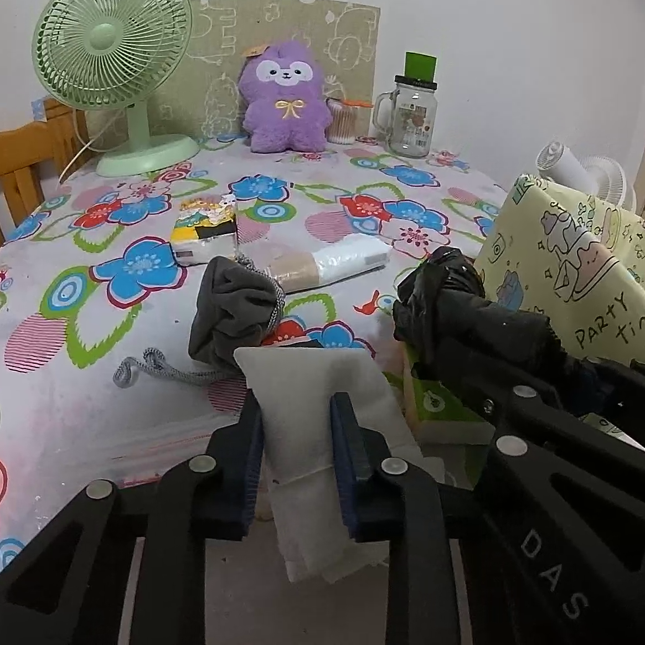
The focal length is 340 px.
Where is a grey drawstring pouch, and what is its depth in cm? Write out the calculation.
Position in the image: (233, 316)
Edges: (223, 369), (251, 260)
Apparent size = sqrt((251 - 223)^2 + (369 - 260)^2) = 113 px
Actual size ≈ 5.5 cm
Distance from the camera = focal length * actual size / apparent size = 340 * 5.5 / 113 = 16.5 cm
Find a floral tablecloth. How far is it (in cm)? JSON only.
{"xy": [31, 369], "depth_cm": 17.0}
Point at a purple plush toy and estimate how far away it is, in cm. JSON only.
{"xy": [285, 97], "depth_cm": 44.1}
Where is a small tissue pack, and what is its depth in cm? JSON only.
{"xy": [208, 233], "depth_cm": 24.3}
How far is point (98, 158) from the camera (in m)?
0.519
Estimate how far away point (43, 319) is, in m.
0.204
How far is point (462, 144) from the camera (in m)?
0.638
